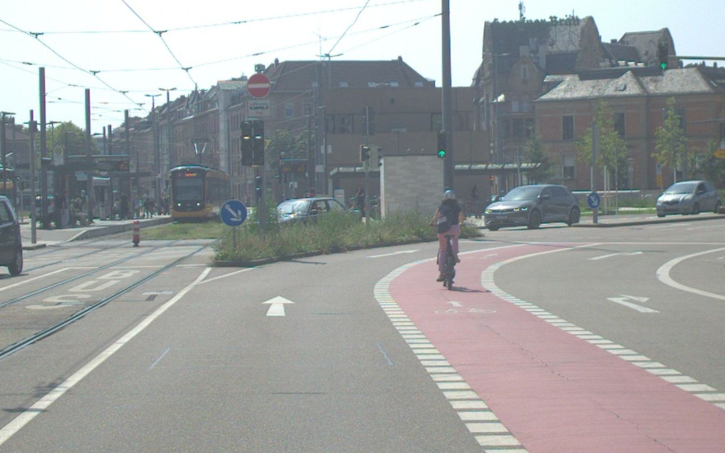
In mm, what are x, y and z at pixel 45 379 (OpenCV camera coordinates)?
(-2700, 1294, 16284)

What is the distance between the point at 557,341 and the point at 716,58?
129ft

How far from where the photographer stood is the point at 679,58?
5780 cm

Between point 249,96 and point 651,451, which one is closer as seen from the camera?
point 651,451

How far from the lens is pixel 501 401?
1400cm

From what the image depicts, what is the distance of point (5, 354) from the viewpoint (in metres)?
18.9

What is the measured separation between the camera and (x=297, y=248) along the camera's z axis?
44217mm

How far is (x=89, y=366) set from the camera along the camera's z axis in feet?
57.4

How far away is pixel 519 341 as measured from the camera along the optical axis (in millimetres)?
20232

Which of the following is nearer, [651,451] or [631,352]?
[651,451]

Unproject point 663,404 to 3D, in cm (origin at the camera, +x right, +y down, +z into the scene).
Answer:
(221, 130, 1399)

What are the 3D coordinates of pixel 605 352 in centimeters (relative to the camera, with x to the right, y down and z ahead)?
(238, 122, 1865)

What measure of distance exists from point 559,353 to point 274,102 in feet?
91.6

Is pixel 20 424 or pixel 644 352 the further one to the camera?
pixel 644 352

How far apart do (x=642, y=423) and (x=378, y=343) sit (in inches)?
296

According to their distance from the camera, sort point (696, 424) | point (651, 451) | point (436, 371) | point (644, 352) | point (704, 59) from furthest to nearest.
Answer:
point (704, 59) > point (644, 352) > point (436, 371) > point (696, 424) > point (651, 451)

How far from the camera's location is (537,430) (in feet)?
40.8

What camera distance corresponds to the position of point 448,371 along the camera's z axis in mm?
16637

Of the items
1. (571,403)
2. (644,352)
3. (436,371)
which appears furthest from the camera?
(644,352)

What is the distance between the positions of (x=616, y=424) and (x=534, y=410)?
3.19 ft

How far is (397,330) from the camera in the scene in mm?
21920

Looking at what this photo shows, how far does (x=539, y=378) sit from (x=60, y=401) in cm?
407

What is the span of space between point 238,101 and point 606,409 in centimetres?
3295
